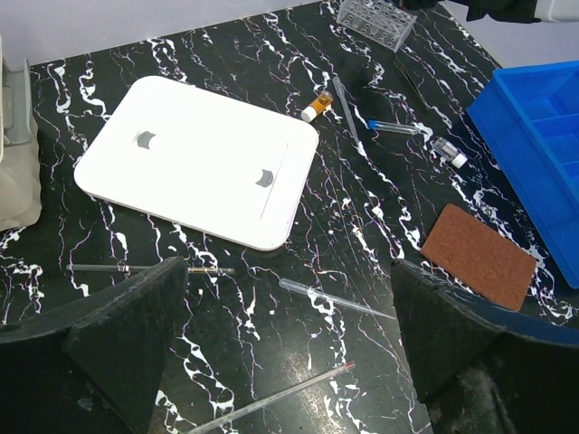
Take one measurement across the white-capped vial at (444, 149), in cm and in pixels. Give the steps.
True size: about 5.7 cm
Edges: (435, 141), (462, 165)
Apparent size = sqrt((462 - 435)^2 + (165 - 141)^2) = 36 px
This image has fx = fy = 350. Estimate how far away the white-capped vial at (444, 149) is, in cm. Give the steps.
Depth = focal length * true size / apparent size = 350 * 5.7 / 36 = 55.4 cm
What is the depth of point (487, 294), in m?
0.469
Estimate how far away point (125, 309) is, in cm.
9.5
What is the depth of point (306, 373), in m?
0.407
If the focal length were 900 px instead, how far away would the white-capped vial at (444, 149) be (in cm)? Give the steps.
Depth = focal length * true size / apparent size = 900 * 5.7 / 36 = 142.5 cm
